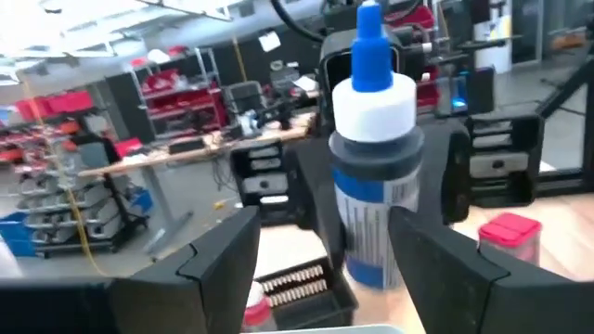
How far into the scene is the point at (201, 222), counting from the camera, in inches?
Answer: 111.9 inches
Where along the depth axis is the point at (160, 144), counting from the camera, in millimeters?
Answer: 2481 millimeters
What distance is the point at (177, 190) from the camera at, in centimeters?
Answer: 382.9 centimeters
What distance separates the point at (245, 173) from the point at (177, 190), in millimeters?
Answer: 3939 millimeters
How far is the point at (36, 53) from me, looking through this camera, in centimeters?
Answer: 405.1 centimeters
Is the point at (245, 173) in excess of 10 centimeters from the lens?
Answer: yes
